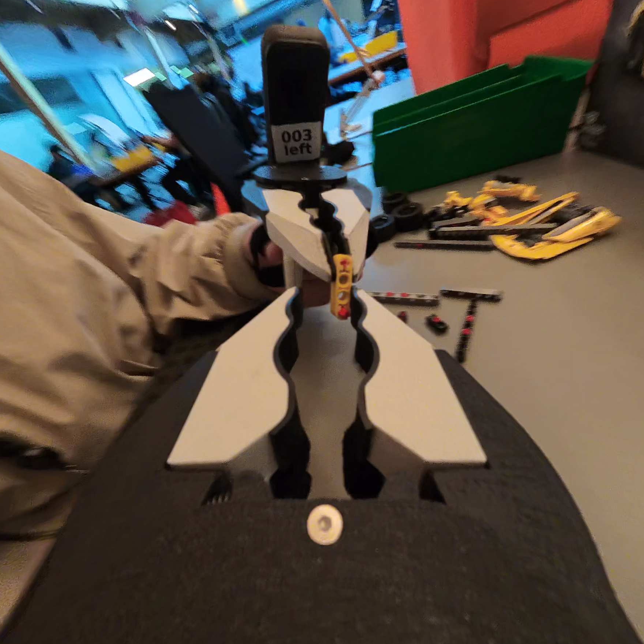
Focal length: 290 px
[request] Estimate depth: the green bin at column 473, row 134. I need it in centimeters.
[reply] 42.1 centimetres
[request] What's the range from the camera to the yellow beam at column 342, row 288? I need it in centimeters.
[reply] 14.0 centimetres
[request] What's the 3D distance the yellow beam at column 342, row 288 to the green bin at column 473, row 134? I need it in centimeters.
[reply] 43.6 centimetres
